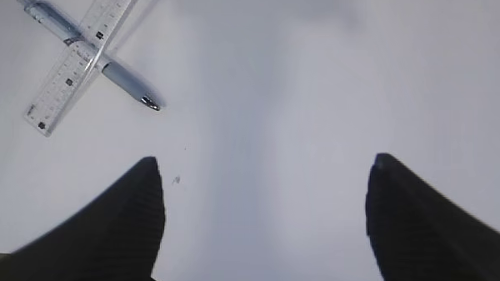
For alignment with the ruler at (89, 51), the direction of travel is left.
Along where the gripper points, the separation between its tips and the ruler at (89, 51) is 22cm.
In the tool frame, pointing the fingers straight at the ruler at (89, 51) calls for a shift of 14cm left and 4cm down.
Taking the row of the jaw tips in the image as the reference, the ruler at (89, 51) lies above it.
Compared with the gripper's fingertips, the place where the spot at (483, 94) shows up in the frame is higher.
